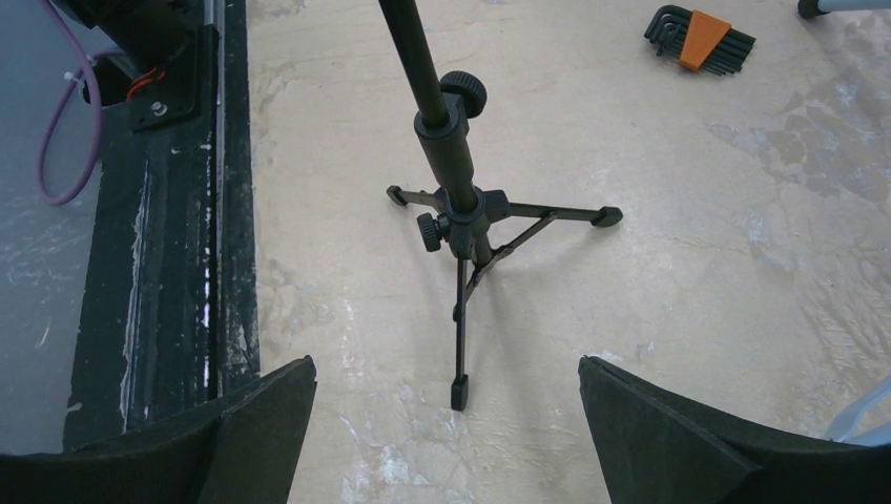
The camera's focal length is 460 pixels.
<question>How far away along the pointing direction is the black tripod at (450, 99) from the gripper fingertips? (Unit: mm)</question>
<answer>About 94 mm.</answer>
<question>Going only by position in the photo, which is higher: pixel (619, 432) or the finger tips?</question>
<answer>The finger tips.</answer>
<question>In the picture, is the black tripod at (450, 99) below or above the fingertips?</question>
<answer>Above.</answer>
